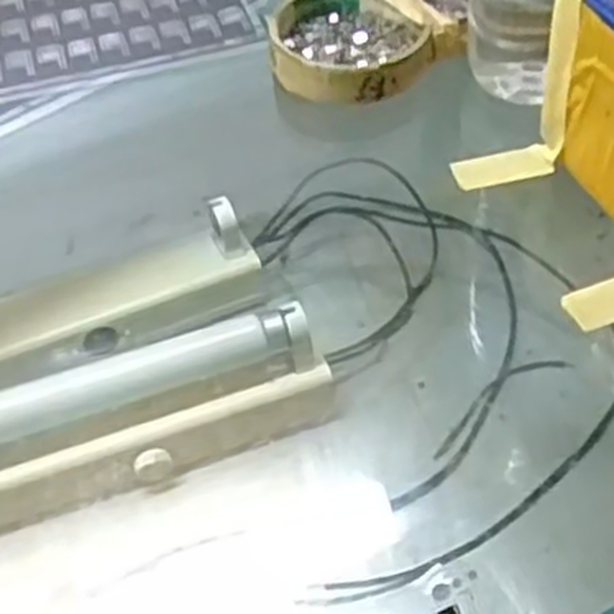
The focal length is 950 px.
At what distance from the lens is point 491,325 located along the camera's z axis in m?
0.589

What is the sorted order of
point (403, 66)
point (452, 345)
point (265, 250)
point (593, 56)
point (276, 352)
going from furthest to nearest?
1. point (265, 250)
2. point (452, 345)
3. point (276, 352)
4. point (403, 66)
5. point (593, 56)

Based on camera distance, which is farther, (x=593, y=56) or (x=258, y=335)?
(x=258, y=335)

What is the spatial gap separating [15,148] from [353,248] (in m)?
0.236

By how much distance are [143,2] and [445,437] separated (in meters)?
0.303

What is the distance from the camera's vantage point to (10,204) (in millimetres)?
646

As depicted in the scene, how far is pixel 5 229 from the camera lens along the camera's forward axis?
650 mm

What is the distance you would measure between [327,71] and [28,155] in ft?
0.895

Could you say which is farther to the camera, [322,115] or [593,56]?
[322,115]

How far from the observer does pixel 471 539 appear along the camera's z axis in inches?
19.22

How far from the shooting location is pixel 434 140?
63.8 centimetres

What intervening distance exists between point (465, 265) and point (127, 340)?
0.727 ft

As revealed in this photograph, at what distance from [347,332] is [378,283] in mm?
40

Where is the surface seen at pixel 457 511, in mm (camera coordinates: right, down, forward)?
(79, 106, 500)

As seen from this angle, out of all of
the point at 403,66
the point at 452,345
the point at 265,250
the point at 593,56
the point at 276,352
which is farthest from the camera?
the point at 265,250

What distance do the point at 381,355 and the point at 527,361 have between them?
0.285 feet

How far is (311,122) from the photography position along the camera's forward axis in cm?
50.1

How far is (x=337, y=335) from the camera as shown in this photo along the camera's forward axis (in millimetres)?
598

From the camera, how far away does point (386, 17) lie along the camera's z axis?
509 millimetres

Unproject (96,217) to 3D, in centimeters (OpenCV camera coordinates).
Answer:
(-14.8, -6.3, 67.3)

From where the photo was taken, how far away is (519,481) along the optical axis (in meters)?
0.510

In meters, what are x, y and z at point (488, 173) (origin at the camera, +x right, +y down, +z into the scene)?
(0.081, -0.060, 0.419)
